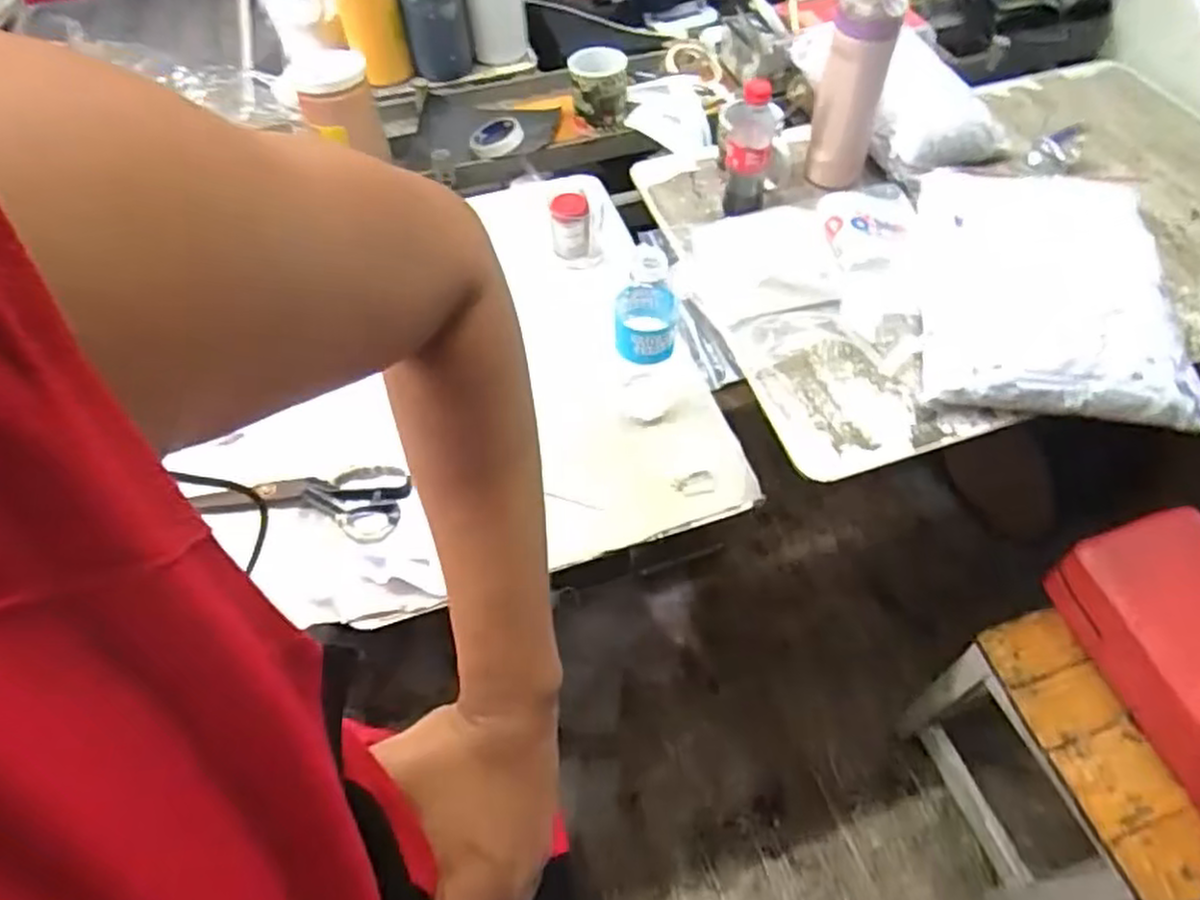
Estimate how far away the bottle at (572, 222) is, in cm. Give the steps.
Endpoints: (568, 192), (575, 261)
Actual span ~ 8.8 cm
Span in the image = sqrt((575 - 568)**2 + (261 - 192)**2) = 69 px
Focal length ~ 740 px
Depth = focal length * actual span / span in the image = 740 * 8.8 / 69 = 94.4 cm
